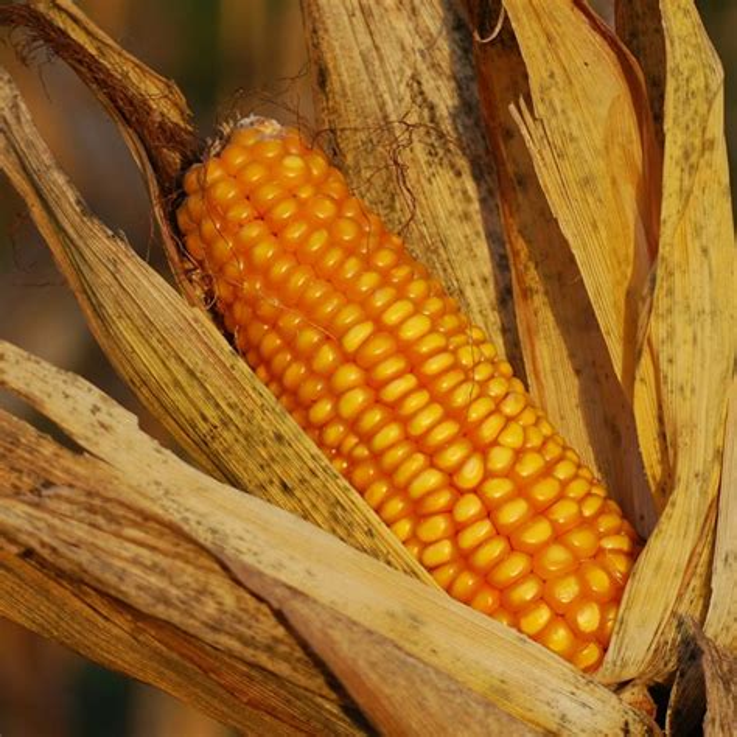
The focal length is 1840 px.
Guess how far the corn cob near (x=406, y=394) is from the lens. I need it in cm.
43.1
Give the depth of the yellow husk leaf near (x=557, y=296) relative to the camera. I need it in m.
0.467
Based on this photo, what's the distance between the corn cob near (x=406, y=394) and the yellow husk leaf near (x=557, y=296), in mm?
58
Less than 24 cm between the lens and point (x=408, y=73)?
No
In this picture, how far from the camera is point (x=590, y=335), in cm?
46.4
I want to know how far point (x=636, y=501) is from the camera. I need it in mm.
451
